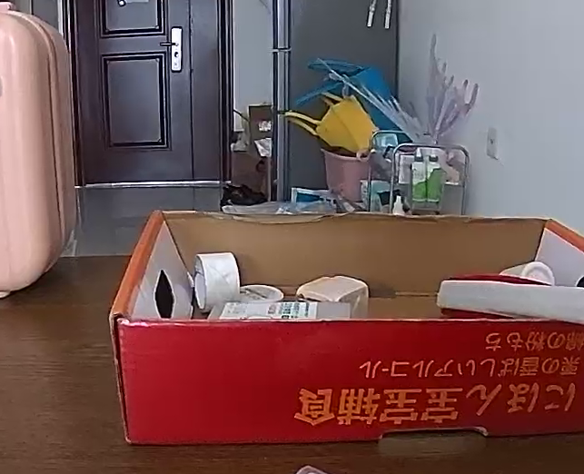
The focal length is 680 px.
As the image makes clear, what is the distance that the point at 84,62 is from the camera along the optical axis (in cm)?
462.7

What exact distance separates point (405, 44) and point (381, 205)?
3.197ft

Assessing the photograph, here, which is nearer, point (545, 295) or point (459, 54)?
point (545, 295)

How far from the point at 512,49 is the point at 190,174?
3387mm

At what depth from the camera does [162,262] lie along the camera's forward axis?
46.2cm

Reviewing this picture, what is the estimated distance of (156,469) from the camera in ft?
1.028

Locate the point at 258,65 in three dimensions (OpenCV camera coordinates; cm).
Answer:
(-21.9, -122.1, 473.4)

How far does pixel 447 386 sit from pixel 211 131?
461.0 cm

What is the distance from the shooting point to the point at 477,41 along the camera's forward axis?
2.073 m

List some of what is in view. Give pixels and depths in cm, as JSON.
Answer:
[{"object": "red cardboard box", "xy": [406, 385], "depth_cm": 33.3}]

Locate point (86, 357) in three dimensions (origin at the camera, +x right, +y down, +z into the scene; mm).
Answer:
(-136, 78, 433)

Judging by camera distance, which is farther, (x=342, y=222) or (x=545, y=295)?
(x=342, y=222)

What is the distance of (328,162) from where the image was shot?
2.921 metres

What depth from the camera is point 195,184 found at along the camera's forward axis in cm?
482.2

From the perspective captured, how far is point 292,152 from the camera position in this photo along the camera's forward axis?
3.161 metres

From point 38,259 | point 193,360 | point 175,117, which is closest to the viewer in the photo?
point 193,360

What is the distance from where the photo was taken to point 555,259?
21.06 inches

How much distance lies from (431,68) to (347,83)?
35.3cm
